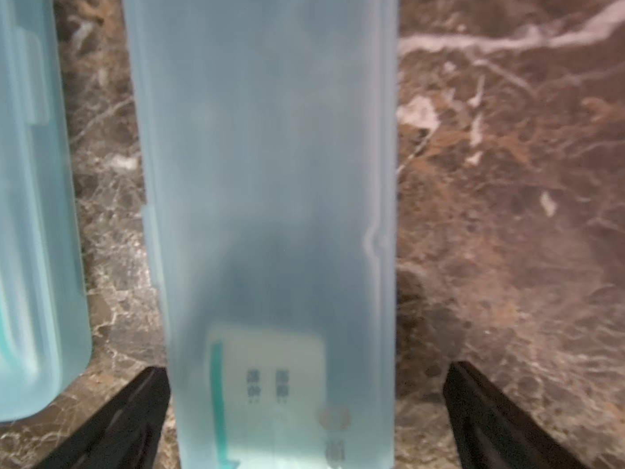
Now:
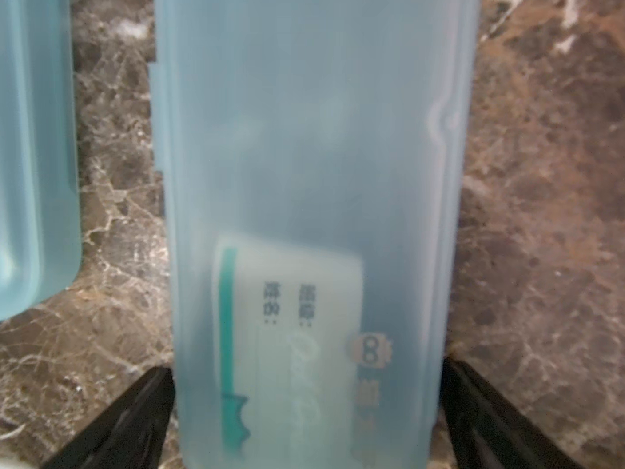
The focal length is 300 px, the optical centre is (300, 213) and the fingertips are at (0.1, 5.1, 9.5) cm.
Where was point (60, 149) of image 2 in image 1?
[70, 266]
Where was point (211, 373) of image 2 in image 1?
[209, 442]
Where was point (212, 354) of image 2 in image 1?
[209, 427]
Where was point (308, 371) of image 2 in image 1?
[288, 436]
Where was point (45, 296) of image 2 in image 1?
[64, 386]
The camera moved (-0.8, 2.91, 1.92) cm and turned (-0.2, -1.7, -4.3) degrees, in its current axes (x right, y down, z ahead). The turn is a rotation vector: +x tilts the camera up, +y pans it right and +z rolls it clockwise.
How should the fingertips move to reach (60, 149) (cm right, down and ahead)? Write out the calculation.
Same point in image 1: (70, 266)
Lens distortion: small
Corrected for the turn = (70, 266) rotated by (0.2, 1.7, 4.3) degrees = (81, 247)
Parallax in y = 247 − 149 = 98 px
Pixels from centre = 247 − 213 = 34 px
Depth = (focal length × move down − pixels from centre × move ahead) / parallax = (300 × 2.91 − 34 × 1.92) / 98 = (873 − 65.28) / 98 = 807.72 / 98 = 8.2 cm
Right of the camera = (x − centre x) × depth / focal length = (60 − 300) × 8.2 / 300 = -6.6 cm
Down from the camera = (y − centre y) × depth / focal length = (149 − 213) × 8.2 / 300 = -1.7 cm
From the fingertips = (right, down, depth) − fingertips = (-6.6, -1.7, 8.2) − (0.1, 5.1, 9.5) = (-6.7, -6.8, -1.3) cm
Between the fingers? no
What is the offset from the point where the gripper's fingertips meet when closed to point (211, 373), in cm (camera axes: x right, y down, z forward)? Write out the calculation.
Same point in image 1: (209, 442)
Lens distortion: small, but non-square pixels can throw off triangulation
Depth by eye ≈ 9.1 cm
Right of the camera ≈ -2.7 cm
Down from the camera ≈ 4.5 cm
From the fingertips = (right, down, depth) − fingertips = (-2.7, 4.5, 9.1) − (0.1, 5.1, 9.5) = (-2.8, -0.6, -0.4) cm
Between the fingers? maybe
